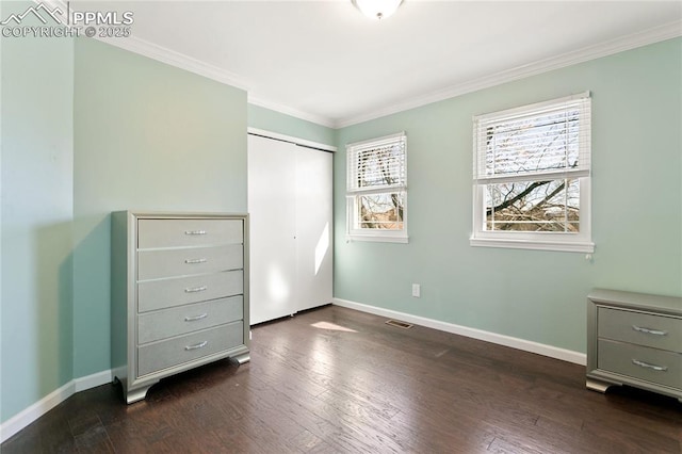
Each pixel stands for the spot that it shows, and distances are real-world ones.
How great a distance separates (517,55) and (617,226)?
148cm

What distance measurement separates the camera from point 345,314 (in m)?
3.79

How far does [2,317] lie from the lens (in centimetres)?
159

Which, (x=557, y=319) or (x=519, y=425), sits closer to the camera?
(x=519, y=425)

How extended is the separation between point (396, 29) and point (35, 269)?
104 inches

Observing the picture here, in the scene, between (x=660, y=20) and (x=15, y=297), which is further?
(x=660, y=20)

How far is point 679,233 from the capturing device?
2.10 meters

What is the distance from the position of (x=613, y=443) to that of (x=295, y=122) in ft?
12.1

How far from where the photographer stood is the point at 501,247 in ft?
9.31

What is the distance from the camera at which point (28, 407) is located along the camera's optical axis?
172cm

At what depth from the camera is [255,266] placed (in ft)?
11.1

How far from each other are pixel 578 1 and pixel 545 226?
5.10 feet

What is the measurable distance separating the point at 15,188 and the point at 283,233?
2.26 m

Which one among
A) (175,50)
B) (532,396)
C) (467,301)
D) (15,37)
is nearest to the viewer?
(15,37)

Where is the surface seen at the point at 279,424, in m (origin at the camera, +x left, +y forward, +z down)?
(0.33, 1.75, 1.08)

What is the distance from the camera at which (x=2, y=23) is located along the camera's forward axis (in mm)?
1579

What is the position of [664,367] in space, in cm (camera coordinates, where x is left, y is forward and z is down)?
(-190, 188, 82)

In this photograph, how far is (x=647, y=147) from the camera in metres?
2.21

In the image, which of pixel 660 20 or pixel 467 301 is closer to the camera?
pixel 660 20

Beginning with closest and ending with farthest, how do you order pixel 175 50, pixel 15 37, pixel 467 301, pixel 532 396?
pixel 15 37, pixel 532 396, pixel 175 50, pixel 467 301

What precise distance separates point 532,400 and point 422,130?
99.1 inches

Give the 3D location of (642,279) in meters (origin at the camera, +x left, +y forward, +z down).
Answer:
(-2.09, 2.22, 0.37)

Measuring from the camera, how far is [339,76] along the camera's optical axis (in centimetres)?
287
